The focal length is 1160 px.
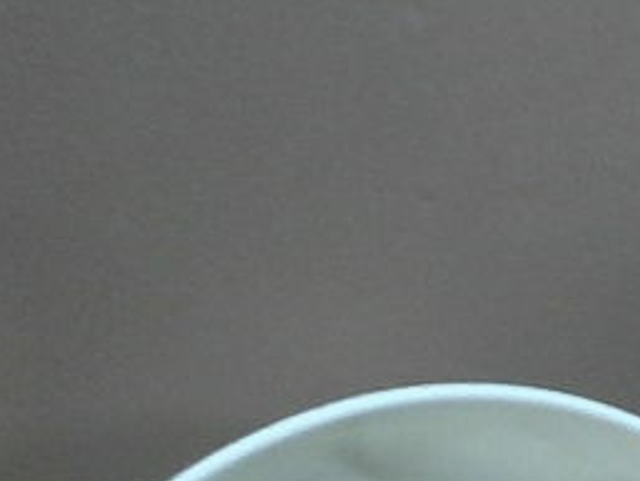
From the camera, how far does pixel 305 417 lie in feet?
0.558

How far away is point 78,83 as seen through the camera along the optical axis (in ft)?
0.598

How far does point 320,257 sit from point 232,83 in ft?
0.102

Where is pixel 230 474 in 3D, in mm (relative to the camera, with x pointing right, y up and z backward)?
(-13, -34, -174)

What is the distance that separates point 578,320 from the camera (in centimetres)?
19.6

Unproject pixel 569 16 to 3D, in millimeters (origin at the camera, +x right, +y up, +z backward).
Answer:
(43, 39, -197)

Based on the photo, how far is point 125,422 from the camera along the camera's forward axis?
0.182 m

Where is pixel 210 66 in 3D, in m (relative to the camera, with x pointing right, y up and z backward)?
(-0.017, 0.028, -0.186)

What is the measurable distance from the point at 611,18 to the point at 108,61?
86 millimetres

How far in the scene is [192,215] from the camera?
18.5 cm

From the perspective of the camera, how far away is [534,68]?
0.641ft

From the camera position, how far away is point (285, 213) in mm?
187

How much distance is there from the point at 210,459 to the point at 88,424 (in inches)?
0.80

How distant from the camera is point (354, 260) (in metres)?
0.189

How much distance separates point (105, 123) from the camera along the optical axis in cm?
18.3

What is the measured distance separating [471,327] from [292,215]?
1.39 inches
